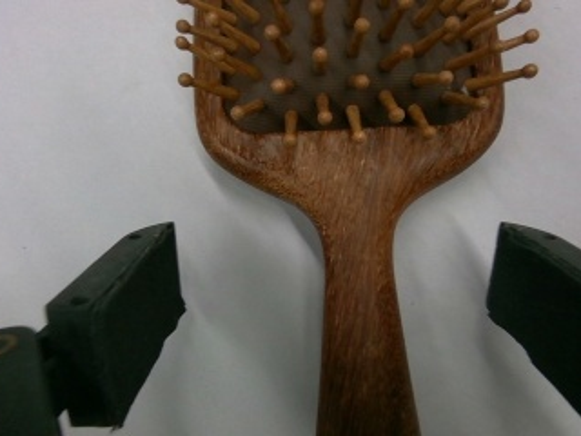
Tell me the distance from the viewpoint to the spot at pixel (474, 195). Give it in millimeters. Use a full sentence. From the viewpoint of this photo, the spot at pixel (474, 195) is 112mm away.
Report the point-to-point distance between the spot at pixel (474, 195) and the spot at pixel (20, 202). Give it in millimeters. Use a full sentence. A straight line from the spot at pixel (474, 195) to the spot at pixel (20, 202) would be 134mm long.
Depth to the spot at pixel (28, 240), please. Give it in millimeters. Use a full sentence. The spot at pixel (28, 240) is at a depth of 117mm.
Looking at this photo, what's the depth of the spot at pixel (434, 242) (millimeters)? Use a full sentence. The distance between the lens and the spot at pixel (434, 242) is 110mm.
